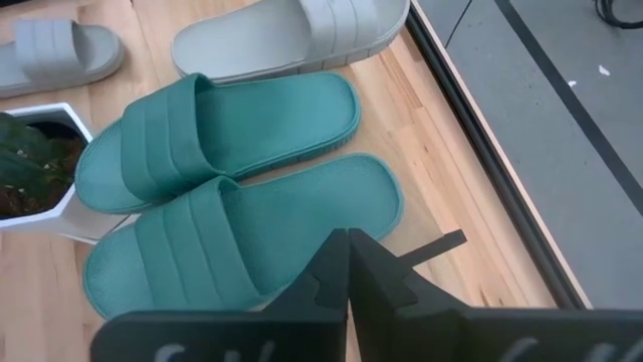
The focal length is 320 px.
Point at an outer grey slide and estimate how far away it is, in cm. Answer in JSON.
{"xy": [279, 38], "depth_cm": 32.7}
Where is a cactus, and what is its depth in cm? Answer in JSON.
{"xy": [36, 180], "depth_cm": 31.2}
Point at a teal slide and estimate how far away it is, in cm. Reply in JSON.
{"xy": [215, 249], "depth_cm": 22.6}
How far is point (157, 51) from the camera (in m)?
0.535
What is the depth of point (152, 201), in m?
0.270
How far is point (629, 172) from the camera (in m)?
1.380
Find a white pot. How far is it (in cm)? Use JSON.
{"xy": [70, 220], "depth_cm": 33.0}
